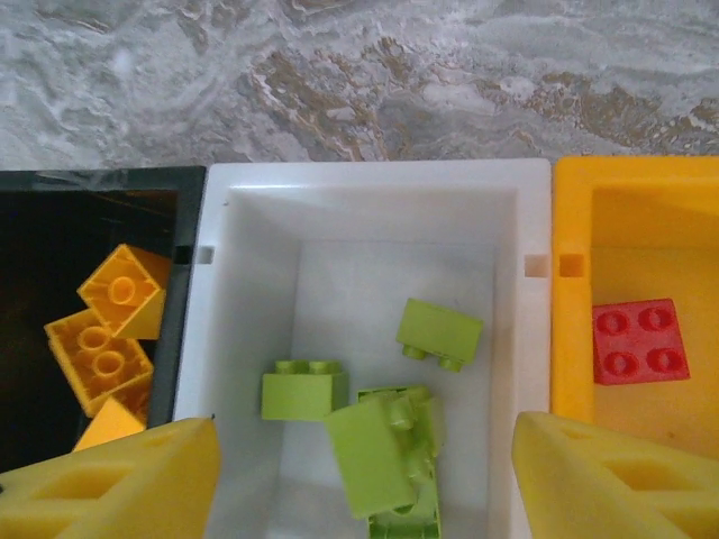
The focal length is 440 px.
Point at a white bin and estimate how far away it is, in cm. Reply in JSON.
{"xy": [312, 255], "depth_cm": 22.8}
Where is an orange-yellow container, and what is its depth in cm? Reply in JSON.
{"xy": [635, 218], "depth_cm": 15.3}
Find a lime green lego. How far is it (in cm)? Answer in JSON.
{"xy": [303, 390], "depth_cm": 18.6}
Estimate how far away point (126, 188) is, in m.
0.17
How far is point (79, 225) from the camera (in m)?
0.23
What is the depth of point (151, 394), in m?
0.15
